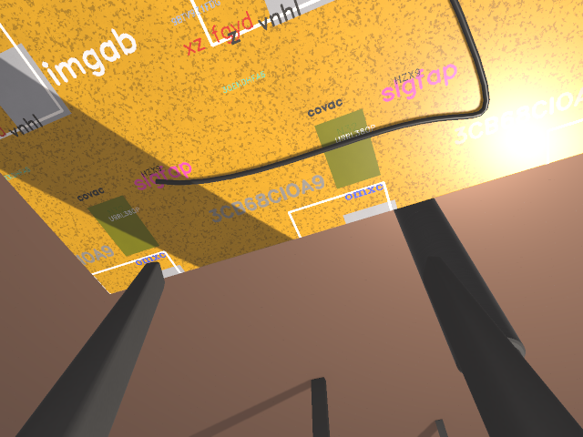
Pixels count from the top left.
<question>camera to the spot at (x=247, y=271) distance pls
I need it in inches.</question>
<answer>The spot at (x=247, y=271) sits about 55.3 in away.</answer>
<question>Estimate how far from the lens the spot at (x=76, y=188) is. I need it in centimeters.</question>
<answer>Close to 38.3 cm.</answer>
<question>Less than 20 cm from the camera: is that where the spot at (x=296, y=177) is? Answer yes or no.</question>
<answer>no</answer>
